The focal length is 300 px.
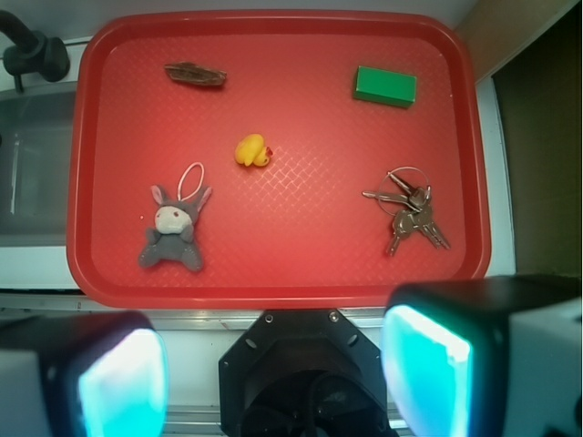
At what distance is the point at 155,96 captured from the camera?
0.985ft

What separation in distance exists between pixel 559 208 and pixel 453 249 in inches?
3.90

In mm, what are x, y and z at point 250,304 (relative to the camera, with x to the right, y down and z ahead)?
(-23, 73, 270)

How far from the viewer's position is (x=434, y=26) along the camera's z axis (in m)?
0.291

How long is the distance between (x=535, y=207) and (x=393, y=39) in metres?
0.222

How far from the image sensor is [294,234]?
28.8cm

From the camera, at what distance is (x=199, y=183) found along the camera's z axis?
290 mm

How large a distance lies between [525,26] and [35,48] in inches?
17.89

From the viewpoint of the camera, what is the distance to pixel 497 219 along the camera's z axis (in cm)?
29.8

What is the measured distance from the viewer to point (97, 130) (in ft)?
0.971

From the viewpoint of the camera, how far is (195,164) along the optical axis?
0.292 metres

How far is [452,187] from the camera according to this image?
29.4 cm

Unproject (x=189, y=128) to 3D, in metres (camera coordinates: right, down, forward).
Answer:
(-0.087, -0.094, 0.297)

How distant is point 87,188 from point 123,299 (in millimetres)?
115

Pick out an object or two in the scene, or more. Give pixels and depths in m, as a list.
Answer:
- duck (252, 152): 0.277 m
